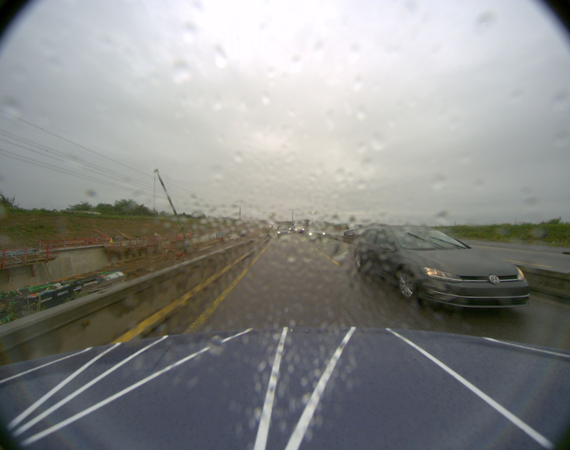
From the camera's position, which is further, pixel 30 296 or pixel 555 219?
pixel 555 219

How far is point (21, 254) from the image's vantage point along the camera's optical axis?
2378cm

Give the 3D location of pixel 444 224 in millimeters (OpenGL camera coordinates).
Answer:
(25296, 395, -32010)

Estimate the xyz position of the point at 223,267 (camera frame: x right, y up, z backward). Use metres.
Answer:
(-2.05, -1.31, -6.55)

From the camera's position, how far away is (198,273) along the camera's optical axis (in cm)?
473

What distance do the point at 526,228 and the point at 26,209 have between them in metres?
69.2

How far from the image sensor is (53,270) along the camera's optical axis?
2744 cm

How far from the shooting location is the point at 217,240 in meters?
72.7

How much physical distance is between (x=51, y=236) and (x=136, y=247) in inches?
443

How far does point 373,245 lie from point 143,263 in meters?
39.3

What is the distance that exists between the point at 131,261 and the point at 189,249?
37.6 feet

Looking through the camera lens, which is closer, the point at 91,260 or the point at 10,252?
the point at 10,252

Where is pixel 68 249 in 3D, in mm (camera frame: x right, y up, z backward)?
(-32123, -3303, -29470)

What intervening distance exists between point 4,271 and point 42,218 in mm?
16377

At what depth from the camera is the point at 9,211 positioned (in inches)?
1258

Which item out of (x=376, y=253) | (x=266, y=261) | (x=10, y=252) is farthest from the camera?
(x=10, y=252)

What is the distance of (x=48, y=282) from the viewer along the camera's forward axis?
26061mm

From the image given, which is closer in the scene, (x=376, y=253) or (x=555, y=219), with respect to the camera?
(x=376, y=253)

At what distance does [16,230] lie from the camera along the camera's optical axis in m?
28.7

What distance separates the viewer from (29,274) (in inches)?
978

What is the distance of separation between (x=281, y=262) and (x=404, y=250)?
510 cm

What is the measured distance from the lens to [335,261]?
8.92 metres

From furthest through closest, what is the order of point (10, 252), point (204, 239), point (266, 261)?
point (204, 239) > point (10, 252) > point (266, 261)
